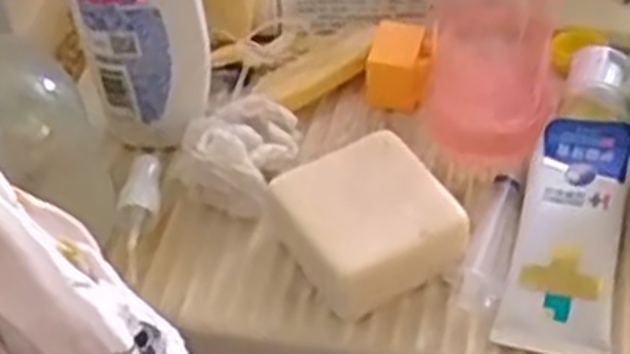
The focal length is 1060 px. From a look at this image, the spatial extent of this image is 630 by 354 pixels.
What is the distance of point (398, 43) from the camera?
1.736 feet

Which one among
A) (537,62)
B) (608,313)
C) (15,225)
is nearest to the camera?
(15,225)

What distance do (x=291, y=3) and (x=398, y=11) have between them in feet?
0.20

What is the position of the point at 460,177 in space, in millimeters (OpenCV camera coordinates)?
(71, 0, 517)

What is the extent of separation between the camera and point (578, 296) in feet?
1.49

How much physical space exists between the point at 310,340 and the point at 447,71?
0.15 meters

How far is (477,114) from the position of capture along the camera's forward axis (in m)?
0.53

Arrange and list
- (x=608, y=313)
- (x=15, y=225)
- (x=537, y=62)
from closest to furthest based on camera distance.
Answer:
(x=15, y=225), (x=608, y=313), (x=537, y=62)

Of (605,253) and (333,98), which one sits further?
(333,98)

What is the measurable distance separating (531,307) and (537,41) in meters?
0.16

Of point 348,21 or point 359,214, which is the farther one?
point 348,21

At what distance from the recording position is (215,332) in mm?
467

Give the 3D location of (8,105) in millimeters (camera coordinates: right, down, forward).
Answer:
(-129, -30, 446)

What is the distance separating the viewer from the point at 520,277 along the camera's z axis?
1.522 feet

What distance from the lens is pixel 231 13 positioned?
0.58 metres

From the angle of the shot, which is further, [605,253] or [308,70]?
[308,70]

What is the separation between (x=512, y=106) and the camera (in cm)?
52.2

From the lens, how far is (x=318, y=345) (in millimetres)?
462

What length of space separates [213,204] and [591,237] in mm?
175

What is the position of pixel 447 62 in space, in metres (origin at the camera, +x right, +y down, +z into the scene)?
(0.066, -0.057, 0.527)

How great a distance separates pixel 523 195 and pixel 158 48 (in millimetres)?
183

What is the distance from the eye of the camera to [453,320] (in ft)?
1.50

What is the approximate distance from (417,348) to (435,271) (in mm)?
35
